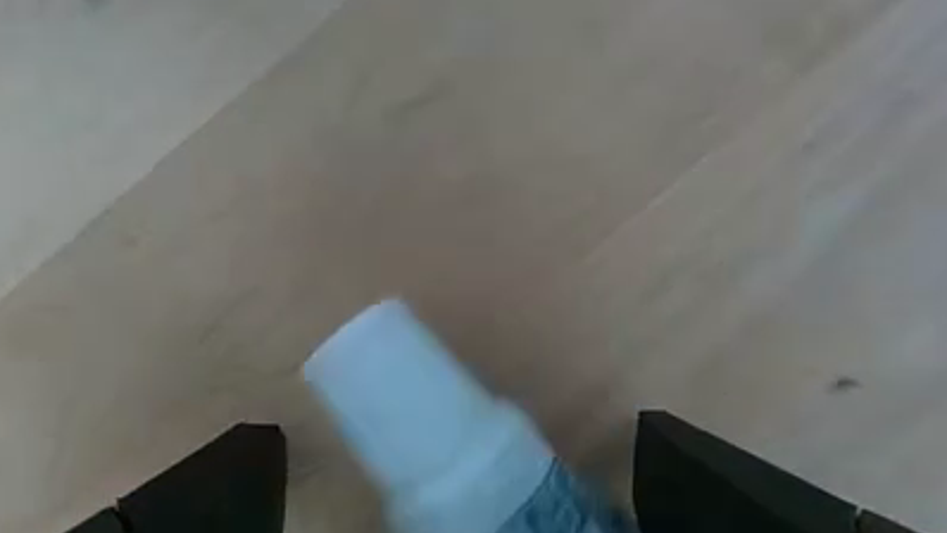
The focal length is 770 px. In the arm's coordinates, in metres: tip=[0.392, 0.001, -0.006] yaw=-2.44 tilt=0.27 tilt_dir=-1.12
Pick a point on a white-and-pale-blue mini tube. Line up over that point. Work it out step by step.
White-and-pale-blue mini tube: pixel (450, 472)
Going straight down, the gripper lands at: (458, 437)
Error right in the picture ≈ -0.002 m
Error up in the picture ≈ -0.004 m
Picture right, in the arm's axes = (cos(yaw), sin(yaw)) = (cos(-2.44), sin(-2.44)) = (-0.764, -0.645)
Picture up, in the arm's axes = (-sin(yaw), cos(yaw)) = (0.645, -0.764)
Move = error right × picture right + error up × picture up = -0.002 × (-0.764, -0.645) + (-0.004) × (0.645, -0.764) = (-0.001, 0.004) m
Target = tip + move = (0.392, 0.001) + (-0.001, 0.004) = (0.391, 0.005) m
Length of the move = √((-0.001)² + 0.004²) = 0.004 m
Lined up before moving (within 0.02 m)? 0.004 < 0.02, so yes
